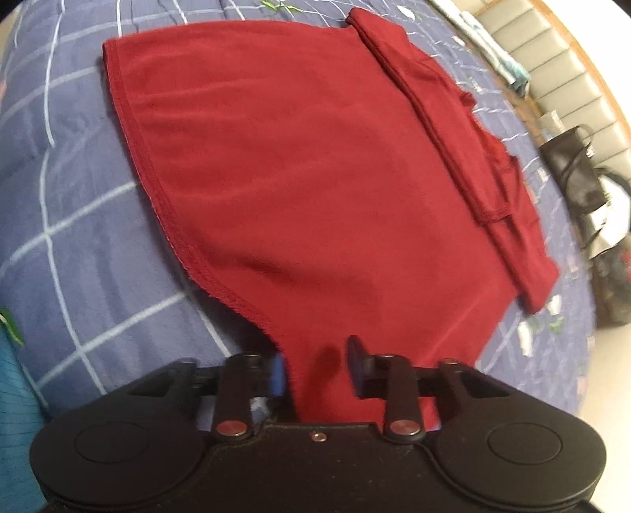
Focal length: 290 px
Looking through the camera, the spot at pixel (298,215) is about 19 centimetres away.
Seen from the camera, of the spot at pixel (309,336) and the spot at pixel (400,280) the further one is the spot at pixel (400,280).
Relative to the camera, the spot at pixel (199,69) sits at a depth of 18 centimetres.
The spot at pixel (83,306) sits 12 centimetres from the camera.
The scene depth at the spot at pixel (339,245) is 20 centimetres.
The straight-line distance between the spot at pixel (400,280) and the spot at pixel (83,306) is 21 centimetres.
The z-distance from the camera to the spot at pixel (222,198) is 17 centimetres.
